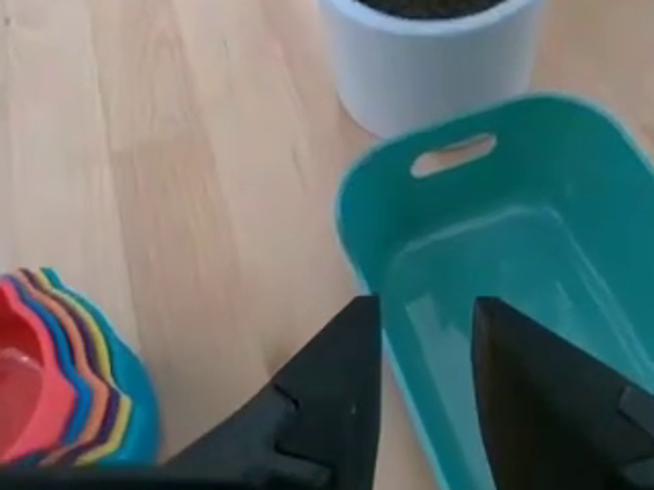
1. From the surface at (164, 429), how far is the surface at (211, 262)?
7 centimeters
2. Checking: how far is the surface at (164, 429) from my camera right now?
25 centimeters
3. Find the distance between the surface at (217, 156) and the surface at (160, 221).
4 centimeters
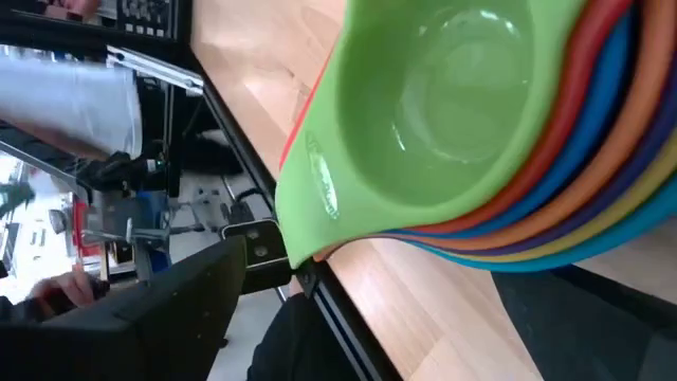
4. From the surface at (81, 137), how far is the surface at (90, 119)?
4 centimeters
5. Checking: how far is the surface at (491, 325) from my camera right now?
13 centimeters
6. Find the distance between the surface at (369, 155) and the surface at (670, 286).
9 centimeters
